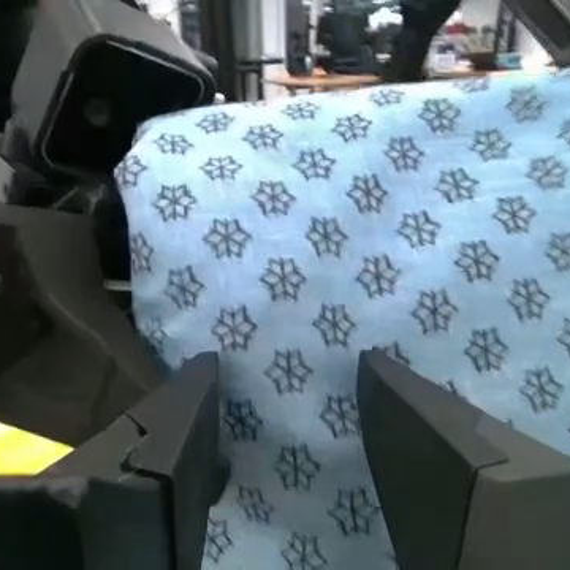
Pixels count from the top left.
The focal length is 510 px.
sideways move needed to align with the patterned cloth at [439, 222]?
a) 3.7 cm left
b) 3.7 cm right
b) 3.7 cm right
What vertical correction in the tool frame aligns the tool tip with the patterned cloth at [439, 222]?
a) 2.9 cm up
b) 2.9 cm down
a) 2.9 cm up
What depth does the camera see the patterned cloth at [439, 222] at?
a) 12.0 cm
b) 39.6 cm
c) 21.8 cm
a) 12.0 cm
